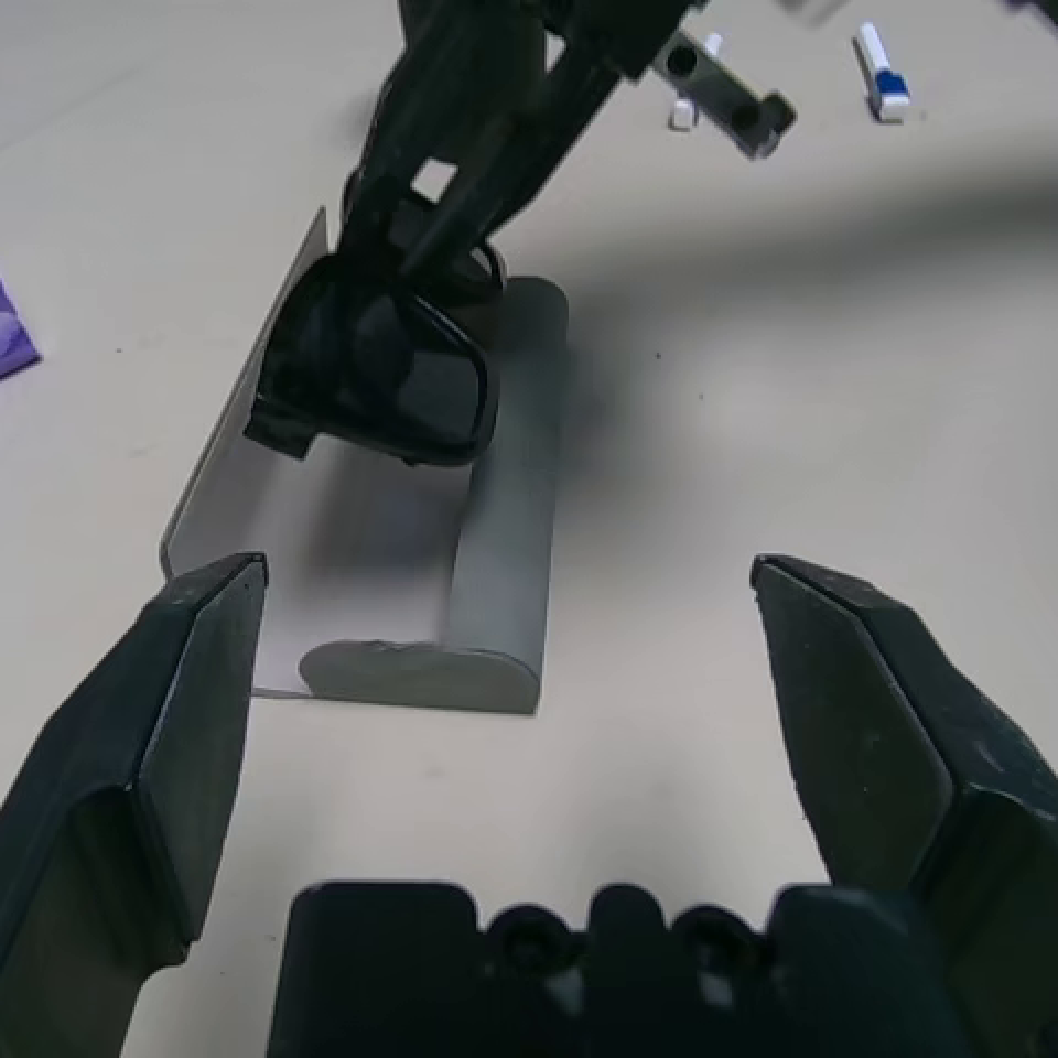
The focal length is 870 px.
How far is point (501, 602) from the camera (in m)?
0.20
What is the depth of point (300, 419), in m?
0.18
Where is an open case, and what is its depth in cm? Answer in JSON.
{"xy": [408, 508], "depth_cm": 25.1}
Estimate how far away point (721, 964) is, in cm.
6.3
